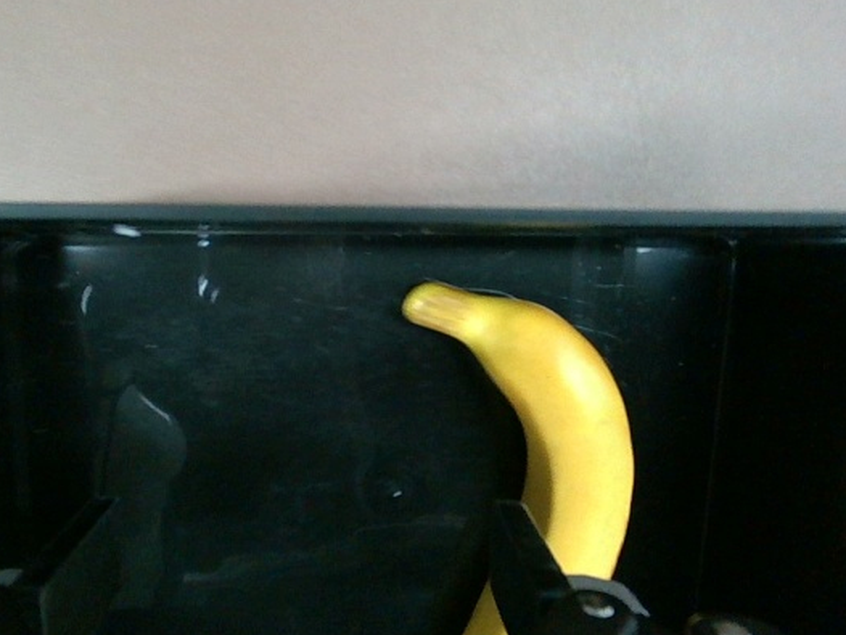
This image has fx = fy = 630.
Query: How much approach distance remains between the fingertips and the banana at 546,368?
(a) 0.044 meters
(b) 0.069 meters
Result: (b) 0.069 meters
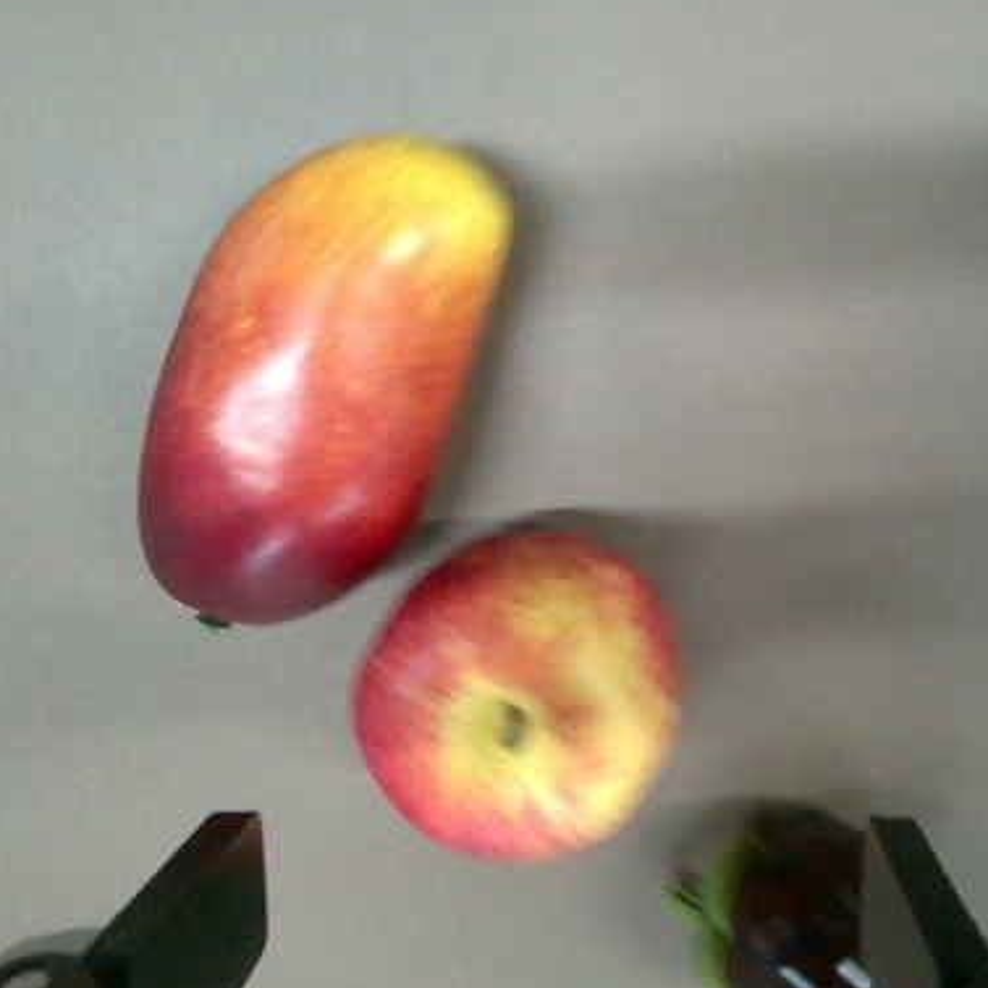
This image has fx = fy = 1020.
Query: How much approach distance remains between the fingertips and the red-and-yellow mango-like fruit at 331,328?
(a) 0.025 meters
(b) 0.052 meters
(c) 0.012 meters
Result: (b) 0.052 meters
